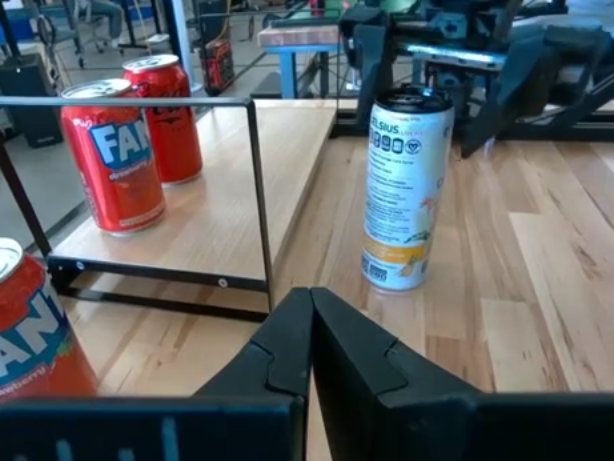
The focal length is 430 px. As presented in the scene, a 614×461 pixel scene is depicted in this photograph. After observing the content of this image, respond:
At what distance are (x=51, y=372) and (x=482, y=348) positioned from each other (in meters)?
0.285

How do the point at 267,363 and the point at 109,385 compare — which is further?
the point at 109,385

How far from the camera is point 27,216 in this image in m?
0.329

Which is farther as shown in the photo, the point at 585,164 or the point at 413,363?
the point at 585,164

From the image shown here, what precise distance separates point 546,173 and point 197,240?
43.0 centimetres

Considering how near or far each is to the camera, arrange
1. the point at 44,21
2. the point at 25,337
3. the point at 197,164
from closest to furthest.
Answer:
the point at 25,337 < the point at 197,164 < the point at 44,21

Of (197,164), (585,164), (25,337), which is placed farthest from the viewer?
(585,164)

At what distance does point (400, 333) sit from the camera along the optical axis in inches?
13.05

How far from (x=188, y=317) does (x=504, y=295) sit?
0.854ft

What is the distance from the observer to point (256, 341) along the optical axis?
0.242 ft

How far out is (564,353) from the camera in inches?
12.36

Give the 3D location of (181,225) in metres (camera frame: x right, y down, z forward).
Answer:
(-0.114, -0.004, 0.386)

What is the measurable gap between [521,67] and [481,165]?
29.5cm

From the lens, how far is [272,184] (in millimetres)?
452

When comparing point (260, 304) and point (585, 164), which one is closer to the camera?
point (260, 304)

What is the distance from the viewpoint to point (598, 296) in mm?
362

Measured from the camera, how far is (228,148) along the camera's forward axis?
0.537 meters

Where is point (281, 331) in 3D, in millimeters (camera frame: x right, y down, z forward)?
(-5, 18, 78)

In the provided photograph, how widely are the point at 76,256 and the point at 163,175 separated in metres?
0.130

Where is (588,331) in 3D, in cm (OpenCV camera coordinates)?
(20.5, 7.4, 33.0)

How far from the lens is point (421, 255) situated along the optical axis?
0.350 meters

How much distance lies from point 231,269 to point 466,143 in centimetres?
19.1

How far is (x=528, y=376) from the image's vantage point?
298mm
